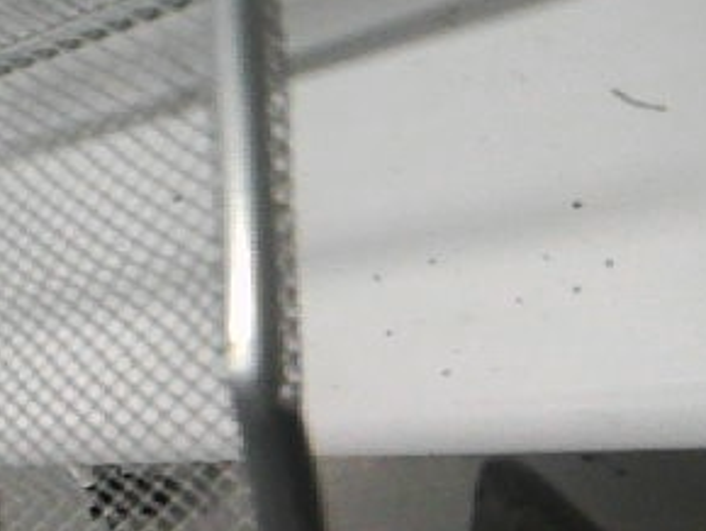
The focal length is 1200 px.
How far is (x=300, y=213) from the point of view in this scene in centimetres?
27.2

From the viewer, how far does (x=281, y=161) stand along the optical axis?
0.384 ft

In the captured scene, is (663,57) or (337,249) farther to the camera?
(337,249)

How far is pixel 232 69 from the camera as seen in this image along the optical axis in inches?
4.53

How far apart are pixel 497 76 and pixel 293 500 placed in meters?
0.146

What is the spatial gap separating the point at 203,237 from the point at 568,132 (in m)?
0.095

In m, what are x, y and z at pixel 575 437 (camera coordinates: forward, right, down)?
(0.231, 0.041, 0.032)

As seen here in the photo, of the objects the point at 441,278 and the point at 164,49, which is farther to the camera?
the point at 164,49

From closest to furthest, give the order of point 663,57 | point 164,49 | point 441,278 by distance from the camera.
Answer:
point 663,57 < point 441,278 < point 164,49

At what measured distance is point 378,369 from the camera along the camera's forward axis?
255 mm

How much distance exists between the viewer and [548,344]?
0.234m

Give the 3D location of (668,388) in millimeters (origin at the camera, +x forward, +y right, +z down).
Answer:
(220, 55, 22)

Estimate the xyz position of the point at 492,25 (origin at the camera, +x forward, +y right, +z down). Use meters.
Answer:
(0.248, 0.028, -0.049)

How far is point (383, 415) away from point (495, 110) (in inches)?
2.63

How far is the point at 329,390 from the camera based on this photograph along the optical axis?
261 mm

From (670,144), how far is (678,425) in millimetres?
50

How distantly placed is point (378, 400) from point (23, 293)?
119mm

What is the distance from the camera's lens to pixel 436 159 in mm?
252

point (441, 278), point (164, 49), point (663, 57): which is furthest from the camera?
point (164, 49)

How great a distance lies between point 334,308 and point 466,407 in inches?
1.50

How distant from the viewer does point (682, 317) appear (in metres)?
0.220

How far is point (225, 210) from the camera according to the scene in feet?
0.376

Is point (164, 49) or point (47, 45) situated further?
point (164, 49)
